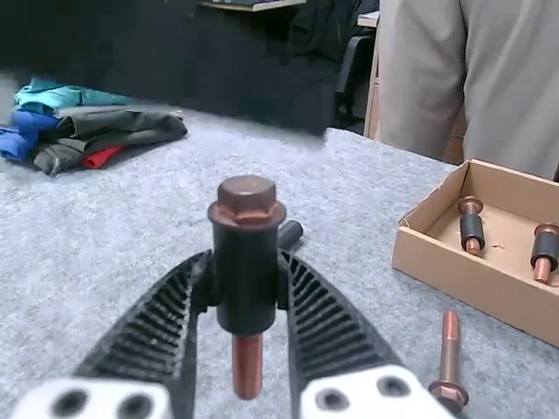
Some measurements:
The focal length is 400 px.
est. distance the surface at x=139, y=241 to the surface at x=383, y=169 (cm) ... 27
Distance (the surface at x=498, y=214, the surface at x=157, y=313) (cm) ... 36
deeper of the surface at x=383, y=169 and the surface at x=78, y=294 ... surface at x=383, y=169
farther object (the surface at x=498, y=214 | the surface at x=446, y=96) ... surface at x=446, y=96
